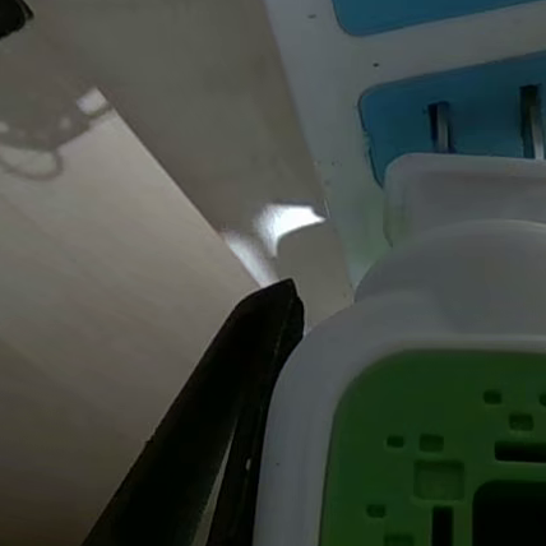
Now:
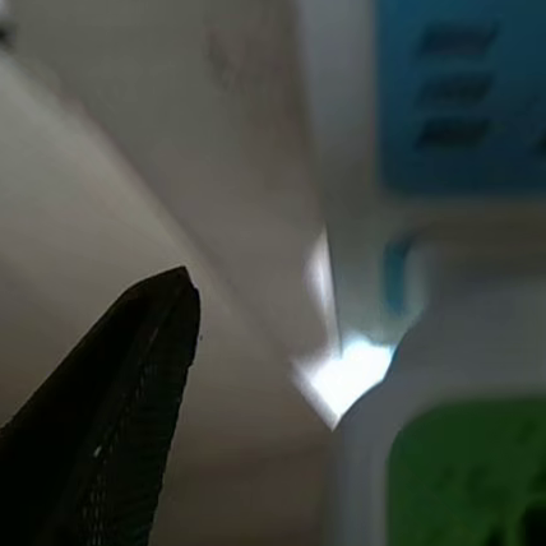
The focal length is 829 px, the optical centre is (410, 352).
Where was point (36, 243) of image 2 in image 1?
[12, 268]
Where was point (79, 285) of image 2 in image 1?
[60, 309]
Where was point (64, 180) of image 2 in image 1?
[34, 199]
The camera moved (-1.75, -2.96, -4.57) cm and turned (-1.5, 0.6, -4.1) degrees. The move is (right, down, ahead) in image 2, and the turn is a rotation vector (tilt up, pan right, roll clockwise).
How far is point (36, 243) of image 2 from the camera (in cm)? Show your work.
Same point in image 1: (12, 268)
Lens distortion: small
Without the rotation = (12, 268) rotated by (1.5, -0.6, 4.1) degrees = (8, 217)
Disparity in x = 8 - 36 = -28 px
Pixels from centre = 8 - 410 = -402 px
Depth = (focal length × move right - pixels from centre × move ahead) / disparity = (829 × (-1.75) - (-402) × (-4.57)) / (-28) = (-1450.75 - 1837.14) / (-28) = -3287.89 / (-28) = 117.4 cm
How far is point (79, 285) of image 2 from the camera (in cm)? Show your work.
Same point in image 1: (60, 309)
Lens distortion: small
Without the rotation = (60, 309) rotated by (1.5, -0.6, 4.1) degrees = (54, 262)
Disparity in x = 54 - 79 = -25 px
Pixels from centre = 54 - 410 = -356 px
Depth = (focal length × move right - pixels from centre × move ahead) / disparity = (829 × (-1.75) - (-356) × (-4.57)) / (-25) = (-1450.75 - 1626.92) / (-25) = -3077.67 / (-25) = 123.1 cm
